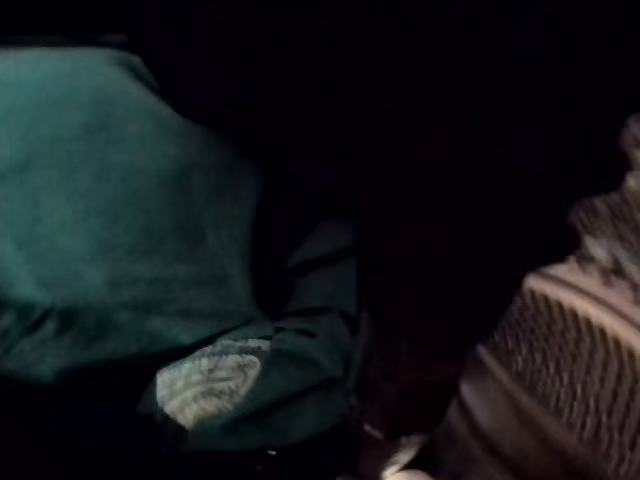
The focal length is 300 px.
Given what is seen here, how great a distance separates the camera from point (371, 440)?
77mm

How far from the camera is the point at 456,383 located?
7.5 centimetres

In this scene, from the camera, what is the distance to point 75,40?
0.107 meters

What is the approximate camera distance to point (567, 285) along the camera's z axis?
0.244 feet

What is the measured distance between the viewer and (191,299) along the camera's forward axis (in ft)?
0.280

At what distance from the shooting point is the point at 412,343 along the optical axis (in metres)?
0.075

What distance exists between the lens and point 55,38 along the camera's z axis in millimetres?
108

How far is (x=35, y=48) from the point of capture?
0.333 feet
